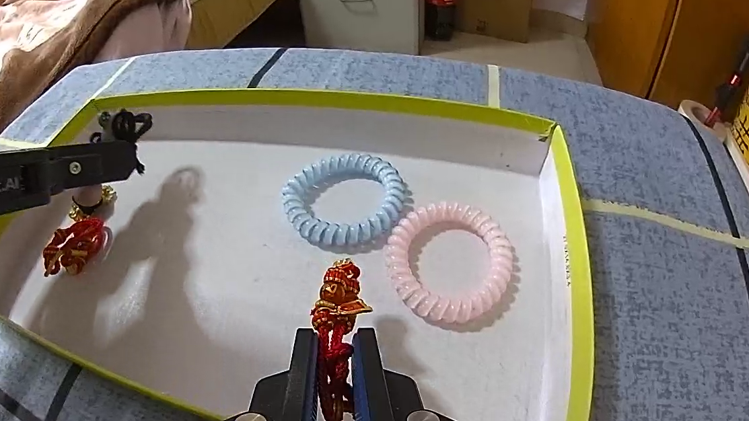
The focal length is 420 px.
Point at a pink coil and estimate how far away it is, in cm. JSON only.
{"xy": [455, 310], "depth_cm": 14.2}
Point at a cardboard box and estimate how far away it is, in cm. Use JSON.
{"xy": [488, 9], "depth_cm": 119.4}
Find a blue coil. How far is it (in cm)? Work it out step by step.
Pixel: (339, 167)
Edge pixels: (292, 226), (399, 174)
Apparent span = √((399 - 292)² + (226 - 174)²) = 119 px
Actual span ≈ 5.3 cm
Depth = focal length × actual span / apparent span = 420 × 5.3 / 119 = 18.7 cm
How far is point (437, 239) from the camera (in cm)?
16.6
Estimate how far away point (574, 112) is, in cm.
21.2
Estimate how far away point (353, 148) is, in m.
0.21
